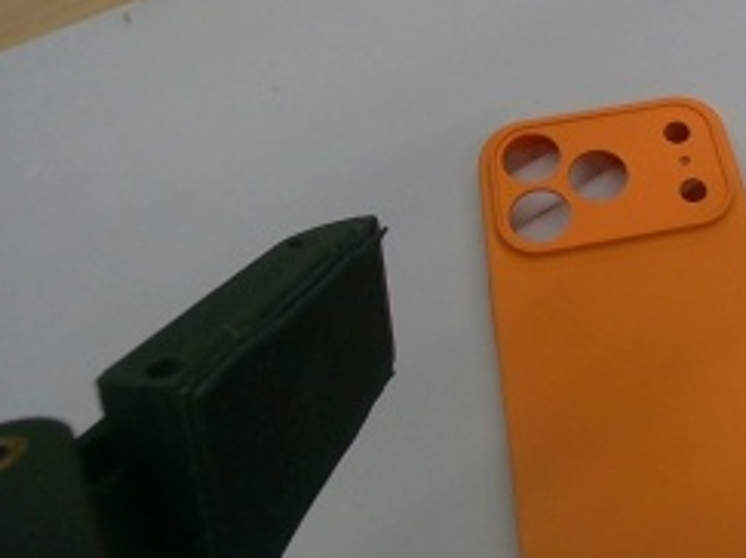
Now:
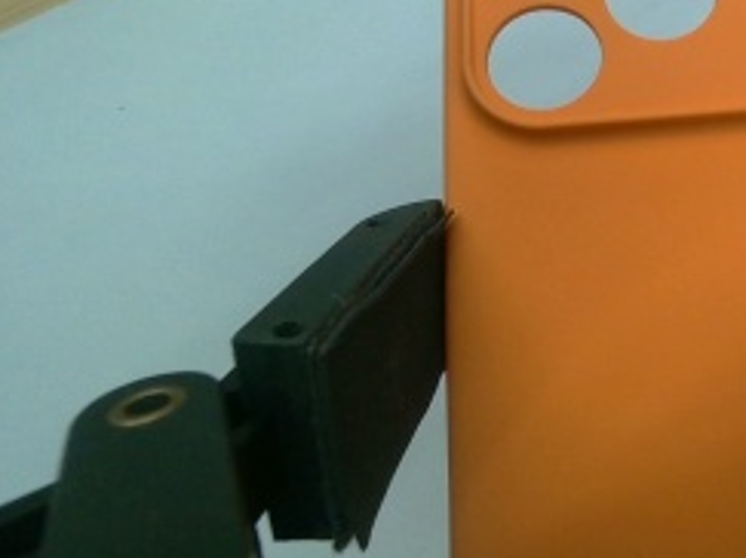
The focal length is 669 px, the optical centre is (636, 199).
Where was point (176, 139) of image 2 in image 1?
[330, 128]
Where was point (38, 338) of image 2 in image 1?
hidden
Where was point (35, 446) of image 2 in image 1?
hidden
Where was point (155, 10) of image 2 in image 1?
out of view
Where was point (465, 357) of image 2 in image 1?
moved
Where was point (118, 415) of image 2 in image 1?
on the gripper
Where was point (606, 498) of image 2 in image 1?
out of view
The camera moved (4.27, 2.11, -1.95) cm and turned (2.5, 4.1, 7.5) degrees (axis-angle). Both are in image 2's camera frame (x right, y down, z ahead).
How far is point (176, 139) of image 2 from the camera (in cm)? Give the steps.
Same point in image 1: (330, 128)
Lens distortion: small
Corrected for the turn = (330, 128) rotated by (-2.5, -4.1, -7.5) degrees = (266, 200)
Shift in x = 266 - 176 = 90 px
Pixels from centre = 266 - 636 = -370 px
Depth = (focal length * move right - pixels from centre * move ahead) / shift = (669 * 4.27 - (-370) * (-1.95)) / 90 = (2856.63 - 721.5) / 90 = 2135.13 / 90 = 23.7 cm
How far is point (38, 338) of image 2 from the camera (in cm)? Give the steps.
Same point in image 1: hidden, so can't triangulate
Depth by eye: about 19.2 cm
